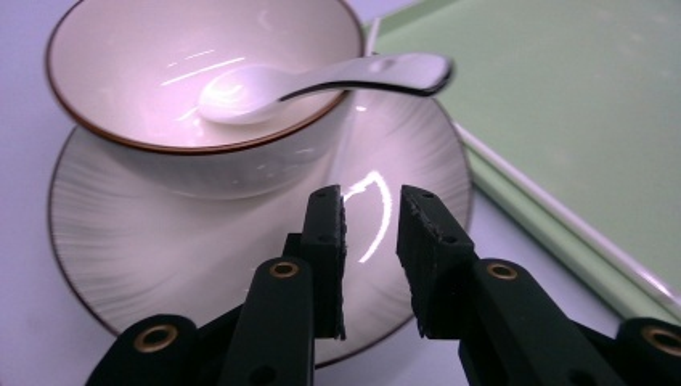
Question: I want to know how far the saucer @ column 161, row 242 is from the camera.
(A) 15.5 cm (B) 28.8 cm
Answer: A

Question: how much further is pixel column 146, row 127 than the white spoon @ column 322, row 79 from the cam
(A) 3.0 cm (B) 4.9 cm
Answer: A

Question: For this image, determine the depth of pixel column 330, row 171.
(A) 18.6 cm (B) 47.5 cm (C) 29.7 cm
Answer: A

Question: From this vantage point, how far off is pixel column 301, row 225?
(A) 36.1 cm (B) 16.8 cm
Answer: B

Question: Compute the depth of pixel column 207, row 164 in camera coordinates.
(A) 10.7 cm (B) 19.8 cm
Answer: A

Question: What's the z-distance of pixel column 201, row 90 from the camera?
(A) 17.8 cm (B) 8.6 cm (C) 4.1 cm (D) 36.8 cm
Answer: A

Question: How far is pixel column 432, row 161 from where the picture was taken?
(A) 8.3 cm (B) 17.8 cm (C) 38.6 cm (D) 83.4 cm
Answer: B

